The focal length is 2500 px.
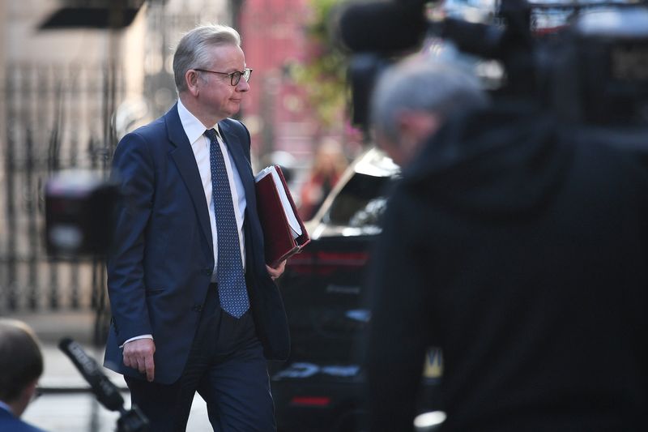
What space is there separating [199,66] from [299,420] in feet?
9.16

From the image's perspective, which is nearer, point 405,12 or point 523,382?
point 523,382

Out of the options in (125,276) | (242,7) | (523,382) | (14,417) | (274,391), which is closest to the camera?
(523,382)

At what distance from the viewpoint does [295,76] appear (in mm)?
61719

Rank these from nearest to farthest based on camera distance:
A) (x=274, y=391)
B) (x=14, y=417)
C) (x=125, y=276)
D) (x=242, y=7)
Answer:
1. (x=14, y=417)
2. (x=125, y=276)
3. (x=274, y=391)
4. (x=242, y=7)

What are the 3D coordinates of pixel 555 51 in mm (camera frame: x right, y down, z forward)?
(570, -405, 6164)

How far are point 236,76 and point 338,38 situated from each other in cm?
107

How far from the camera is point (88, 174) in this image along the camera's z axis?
5.90 metres

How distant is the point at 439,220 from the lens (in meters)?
4.50

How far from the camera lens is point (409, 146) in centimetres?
473

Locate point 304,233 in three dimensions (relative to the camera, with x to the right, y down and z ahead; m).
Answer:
(-0.07, 0.06, 8.70)

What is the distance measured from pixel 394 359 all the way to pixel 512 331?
0.29m

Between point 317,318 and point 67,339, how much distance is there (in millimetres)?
4756

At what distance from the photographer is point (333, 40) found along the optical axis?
9180 millimetres

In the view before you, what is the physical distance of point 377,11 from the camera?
6.80m

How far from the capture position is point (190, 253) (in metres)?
8.00

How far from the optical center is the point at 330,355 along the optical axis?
427 inches

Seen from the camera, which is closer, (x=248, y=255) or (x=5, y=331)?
(x=5, y=331)

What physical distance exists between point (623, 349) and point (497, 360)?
9.3 inches

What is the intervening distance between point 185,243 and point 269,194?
0.63 metres

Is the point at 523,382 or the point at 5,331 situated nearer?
the point at 523,382

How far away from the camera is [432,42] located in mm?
8344

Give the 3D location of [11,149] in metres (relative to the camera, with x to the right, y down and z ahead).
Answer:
(-2.68, -0.57, 21.44)
